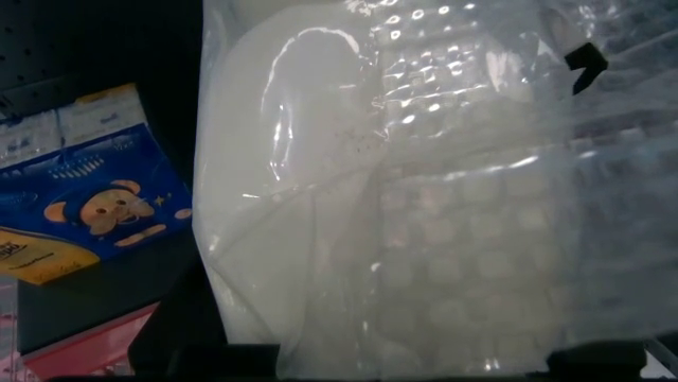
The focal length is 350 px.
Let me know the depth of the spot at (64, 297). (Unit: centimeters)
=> 32.4
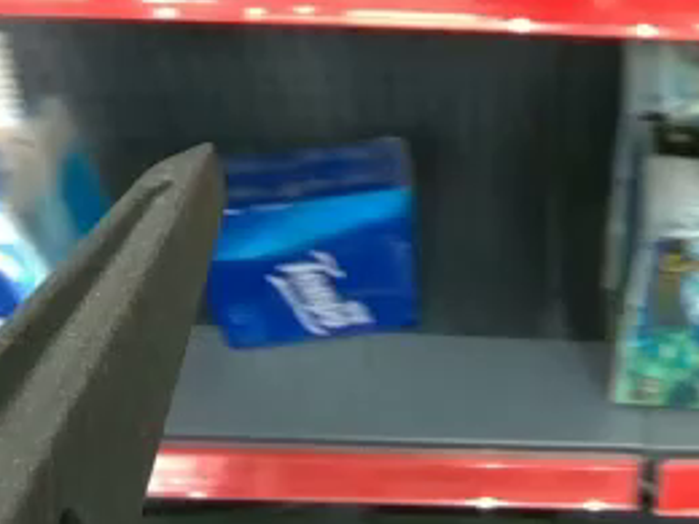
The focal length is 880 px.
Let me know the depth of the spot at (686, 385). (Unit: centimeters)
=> 61.1
